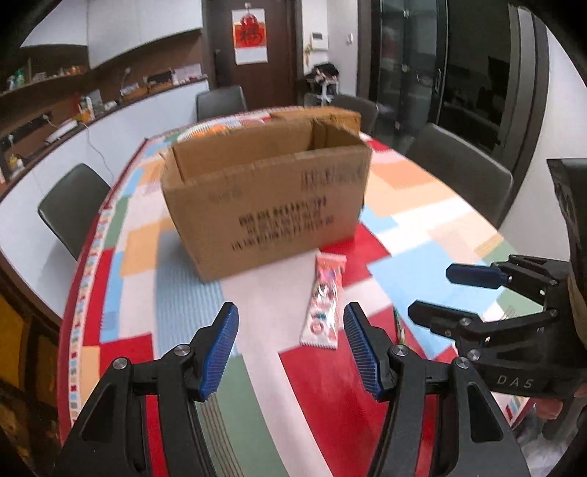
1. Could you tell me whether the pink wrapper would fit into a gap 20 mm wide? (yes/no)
No
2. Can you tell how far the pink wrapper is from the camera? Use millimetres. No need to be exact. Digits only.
235
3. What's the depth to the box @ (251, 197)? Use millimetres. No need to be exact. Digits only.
216
